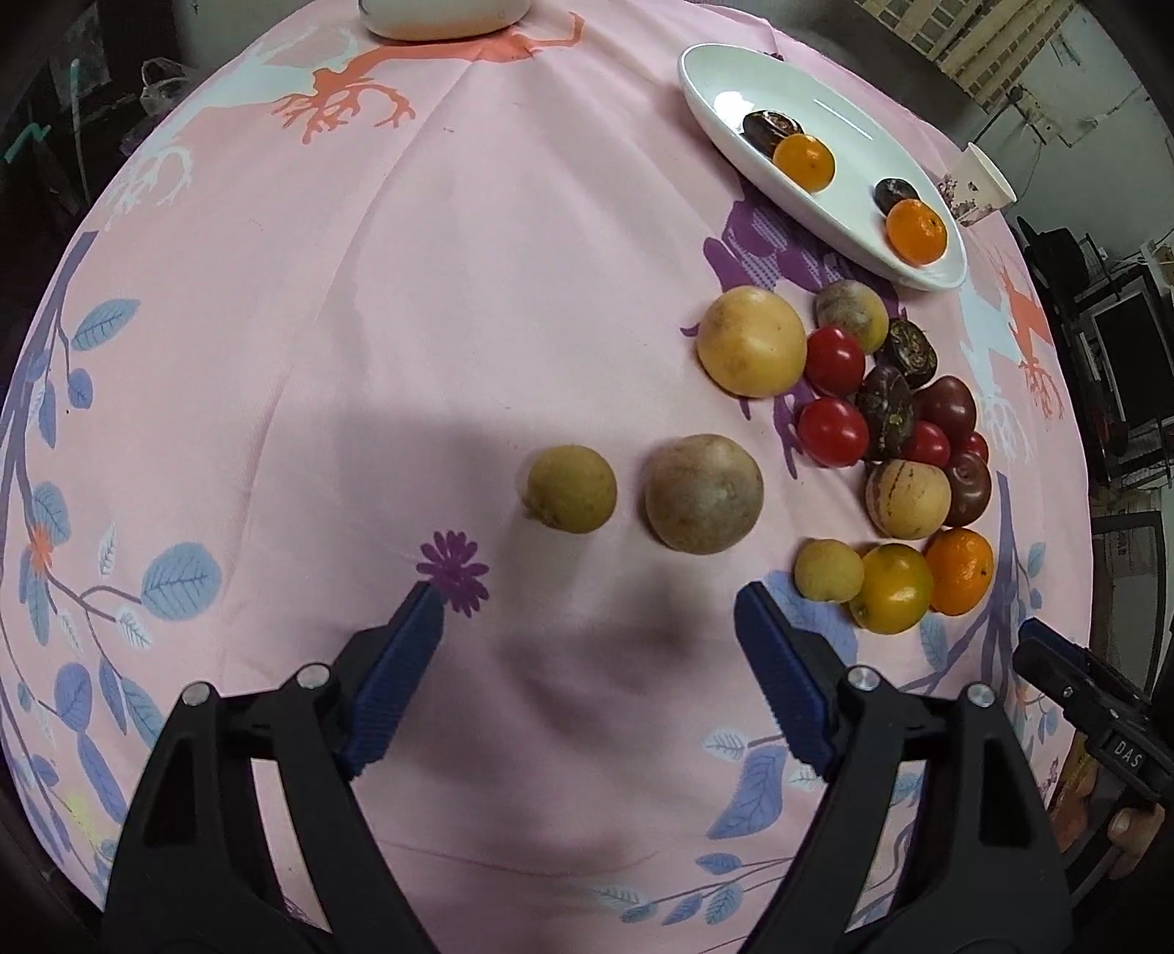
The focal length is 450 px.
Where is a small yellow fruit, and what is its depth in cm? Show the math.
Pixel: (571, 487)
Endpoints: (526, 476), (616, 500)
Size in pixels = √((616 − 526)² + (500 − 476)²) = 93 px
Physical size ≈ 2.8 cm
Distance from the camera = focal length × physical size ÷ size in pixels = 450 × 2.8 ÷ 93 = 13.5 cm
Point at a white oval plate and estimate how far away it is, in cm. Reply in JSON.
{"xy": [734, 96], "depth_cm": 23.8}
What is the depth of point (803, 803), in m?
0.140
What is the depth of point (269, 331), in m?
0.135
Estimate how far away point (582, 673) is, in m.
0.138
